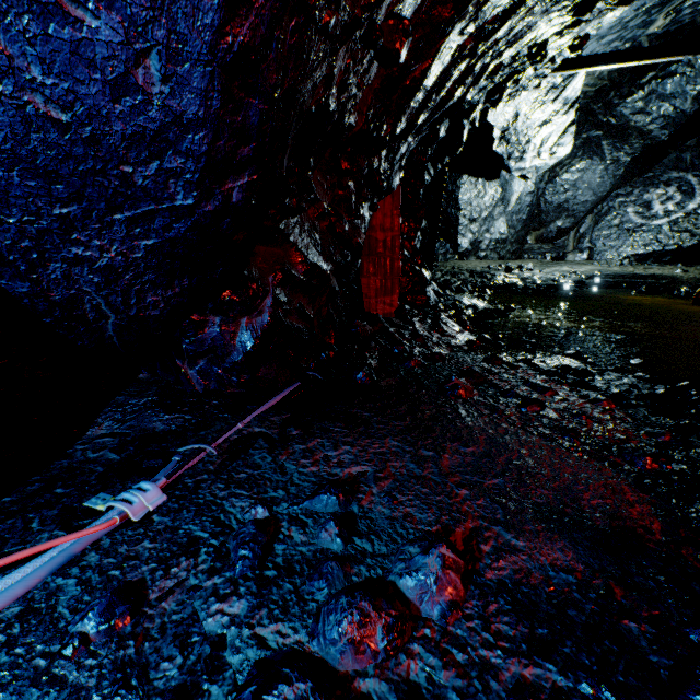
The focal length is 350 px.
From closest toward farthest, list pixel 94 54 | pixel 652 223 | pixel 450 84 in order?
pixel 94 54
pixel 450 84
pixel 652 223

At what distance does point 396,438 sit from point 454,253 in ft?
37.0

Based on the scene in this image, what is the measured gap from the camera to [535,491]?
188 cm

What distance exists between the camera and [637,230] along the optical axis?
38.5ft

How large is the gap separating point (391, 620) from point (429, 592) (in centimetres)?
20

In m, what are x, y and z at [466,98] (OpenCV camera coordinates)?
(1.25, -2.70, 3.76)

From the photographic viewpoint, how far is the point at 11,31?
1.08 metres

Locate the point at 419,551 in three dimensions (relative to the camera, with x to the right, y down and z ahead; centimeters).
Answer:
(29, 83, 145)

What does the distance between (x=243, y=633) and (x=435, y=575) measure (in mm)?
725

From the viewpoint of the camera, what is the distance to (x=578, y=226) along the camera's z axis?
13320 mm

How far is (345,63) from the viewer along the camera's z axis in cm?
199

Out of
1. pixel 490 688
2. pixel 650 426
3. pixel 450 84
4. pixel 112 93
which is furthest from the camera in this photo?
pixel 450 84

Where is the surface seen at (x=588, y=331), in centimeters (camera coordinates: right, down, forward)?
(358, -27, 525)

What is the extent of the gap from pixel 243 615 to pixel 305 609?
0.23 m

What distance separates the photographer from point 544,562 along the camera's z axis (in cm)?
148

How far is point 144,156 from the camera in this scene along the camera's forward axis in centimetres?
153

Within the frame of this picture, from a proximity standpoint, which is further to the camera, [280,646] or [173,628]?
[173,628]

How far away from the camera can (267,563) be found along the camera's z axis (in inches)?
59.6

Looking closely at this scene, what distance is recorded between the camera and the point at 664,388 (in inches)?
124

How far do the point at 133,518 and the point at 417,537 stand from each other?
140 cm

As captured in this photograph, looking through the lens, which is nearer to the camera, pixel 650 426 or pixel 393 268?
pixel 650 426

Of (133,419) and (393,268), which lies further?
(393,268)

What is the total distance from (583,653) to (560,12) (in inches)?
184
